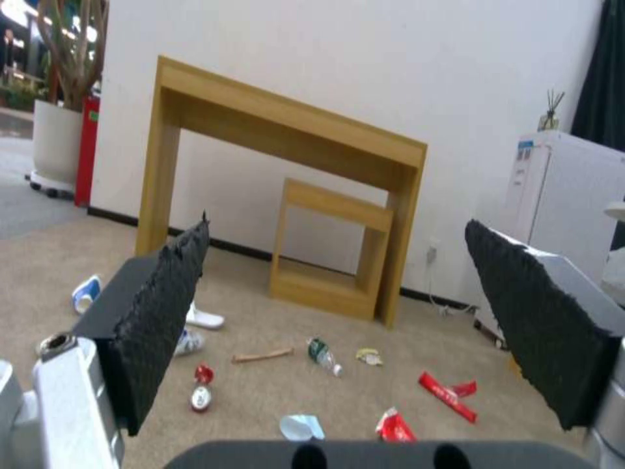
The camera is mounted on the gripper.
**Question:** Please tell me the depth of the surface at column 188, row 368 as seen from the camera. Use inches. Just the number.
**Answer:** 37.1

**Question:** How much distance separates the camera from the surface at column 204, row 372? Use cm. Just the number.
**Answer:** 87.4

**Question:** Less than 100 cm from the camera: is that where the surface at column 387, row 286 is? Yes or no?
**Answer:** no

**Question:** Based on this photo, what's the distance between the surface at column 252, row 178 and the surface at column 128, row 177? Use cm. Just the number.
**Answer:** 76.6

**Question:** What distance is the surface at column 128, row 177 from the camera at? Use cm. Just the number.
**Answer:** 197.2

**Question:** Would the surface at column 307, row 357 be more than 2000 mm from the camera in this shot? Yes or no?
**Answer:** no

